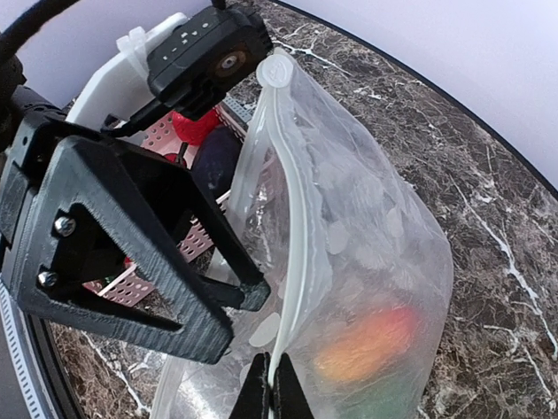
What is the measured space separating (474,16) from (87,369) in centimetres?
70.9

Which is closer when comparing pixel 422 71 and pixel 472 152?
pixel 472 152

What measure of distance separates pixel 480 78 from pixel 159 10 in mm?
697

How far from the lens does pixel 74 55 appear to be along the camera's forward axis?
53.0 cm

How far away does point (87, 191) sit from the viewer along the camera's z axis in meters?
0.08

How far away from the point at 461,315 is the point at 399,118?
0.909 feet

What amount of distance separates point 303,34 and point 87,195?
1.843ft

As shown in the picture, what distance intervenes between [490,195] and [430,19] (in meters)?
0.27

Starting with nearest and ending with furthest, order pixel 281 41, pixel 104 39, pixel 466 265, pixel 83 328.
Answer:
1. pixel 83 328
2. pixel 466 265
3. pixel 281 41
4. pixel 104 39

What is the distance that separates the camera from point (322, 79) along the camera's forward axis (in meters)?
0.46

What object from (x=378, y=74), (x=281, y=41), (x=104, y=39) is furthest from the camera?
(x=104, y=39)

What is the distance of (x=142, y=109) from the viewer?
12.4 cm

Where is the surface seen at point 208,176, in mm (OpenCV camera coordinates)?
(-77, -36, 323)

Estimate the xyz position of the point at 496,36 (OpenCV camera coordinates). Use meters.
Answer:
(0.290, -0.228, 0.286)

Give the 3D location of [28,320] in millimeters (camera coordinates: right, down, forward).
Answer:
(-409, 182, 355)

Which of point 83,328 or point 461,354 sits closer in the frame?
point 83,328

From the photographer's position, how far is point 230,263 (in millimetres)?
140

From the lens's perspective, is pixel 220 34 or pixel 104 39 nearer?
pixel 220 34

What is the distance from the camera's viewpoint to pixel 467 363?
10.17 inches

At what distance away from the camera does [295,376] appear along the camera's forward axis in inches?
3.01

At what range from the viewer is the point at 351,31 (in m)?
0.52

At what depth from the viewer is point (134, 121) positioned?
124mm

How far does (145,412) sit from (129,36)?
1.244 ft
